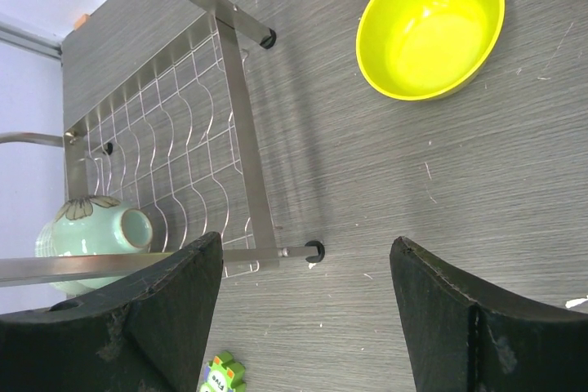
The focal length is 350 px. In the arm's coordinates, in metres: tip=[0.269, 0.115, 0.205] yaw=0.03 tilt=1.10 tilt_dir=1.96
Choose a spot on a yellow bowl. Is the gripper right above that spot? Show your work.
Yellow bowl: at (425, 40)
Where the gripper would land: (432, 241)
Offset right in the image ≈ 0.006 m
Offset up in the image ≈ 0.176 m
Image right, in the arm's axes = (cos(yaw), sin(yaw)) = (cos(0.03), sin(0.03)) = (1.000, 0.030)
Image up, in the arm's axes = (-sin(yaw), cos(yaw)) = (-0.030, 1.000)
Move = offset right · image right + offset up · image up = 0.006 · (1.000, 0.030) + 0.176 · (-0.030, 1.000) = (0.001, 0.176) m
New position = tip + move = (0.269, 0.115) + (0.001, 0.176) = (0.270, 0.291) m
Length of the move = √(0.001² + 0.176²) = 0.176 m
Lined up (within 0.02 m)? 0.176 ≥ 0.02, so no
